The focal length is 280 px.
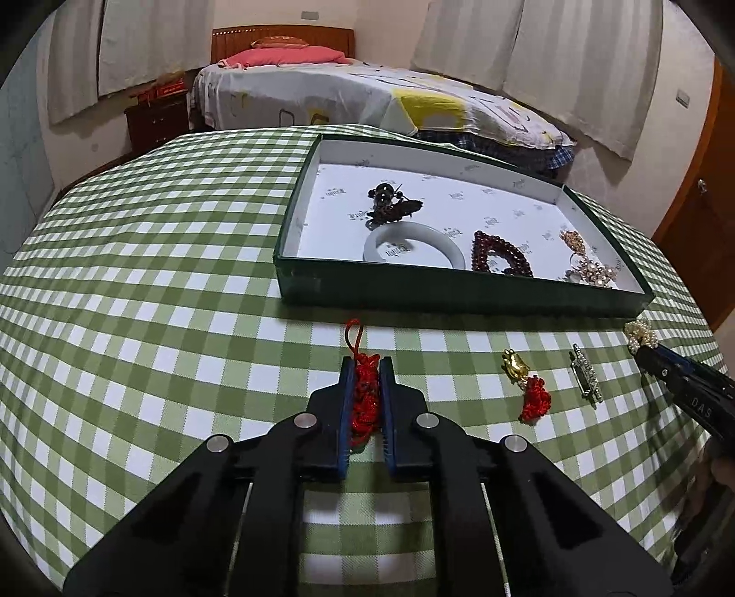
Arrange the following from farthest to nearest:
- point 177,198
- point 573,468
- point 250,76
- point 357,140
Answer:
point 250,76 > point 357,140 > point 177,198 > point 573,468

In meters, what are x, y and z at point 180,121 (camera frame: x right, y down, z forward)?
(-1.282, -1.195, 1.342)

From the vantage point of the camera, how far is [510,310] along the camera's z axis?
0.546 ft

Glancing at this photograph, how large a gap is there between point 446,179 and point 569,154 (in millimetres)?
1368

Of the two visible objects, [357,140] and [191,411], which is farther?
[357,140]

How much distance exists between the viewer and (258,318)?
0.147 metres

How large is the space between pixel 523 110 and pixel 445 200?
1.415 meters

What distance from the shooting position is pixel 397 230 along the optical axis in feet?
0.666

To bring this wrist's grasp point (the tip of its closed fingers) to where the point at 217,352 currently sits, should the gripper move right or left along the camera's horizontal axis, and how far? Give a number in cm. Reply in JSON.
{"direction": "left", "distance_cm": 7.7}

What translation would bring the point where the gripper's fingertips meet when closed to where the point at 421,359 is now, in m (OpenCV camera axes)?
(0.028, -0.002, 0.013)

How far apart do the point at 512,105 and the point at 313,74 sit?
1.130 metres

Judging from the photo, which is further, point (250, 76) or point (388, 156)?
point (250, 76)

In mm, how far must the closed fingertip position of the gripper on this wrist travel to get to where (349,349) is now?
16

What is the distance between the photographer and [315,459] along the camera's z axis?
6.2cm

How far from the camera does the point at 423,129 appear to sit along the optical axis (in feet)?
1.673

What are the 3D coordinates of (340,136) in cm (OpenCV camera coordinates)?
(-2.9, -17.2, 26.8)

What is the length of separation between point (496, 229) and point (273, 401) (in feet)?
0.763

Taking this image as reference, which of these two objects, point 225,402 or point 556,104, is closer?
point 225,402

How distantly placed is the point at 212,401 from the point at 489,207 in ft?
0.966

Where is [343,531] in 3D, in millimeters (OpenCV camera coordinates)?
(-10, 93, 83)

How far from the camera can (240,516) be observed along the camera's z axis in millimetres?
50

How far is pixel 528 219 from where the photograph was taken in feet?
0.892

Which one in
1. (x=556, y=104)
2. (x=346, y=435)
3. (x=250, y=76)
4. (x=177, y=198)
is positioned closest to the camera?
(x=346, y=435)

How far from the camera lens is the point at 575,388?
0.451 feet

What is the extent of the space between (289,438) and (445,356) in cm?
10.3

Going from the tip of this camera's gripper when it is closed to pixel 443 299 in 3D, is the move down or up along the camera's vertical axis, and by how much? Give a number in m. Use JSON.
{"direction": "up", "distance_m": 0.033}

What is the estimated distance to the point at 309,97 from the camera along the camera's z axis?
583mm
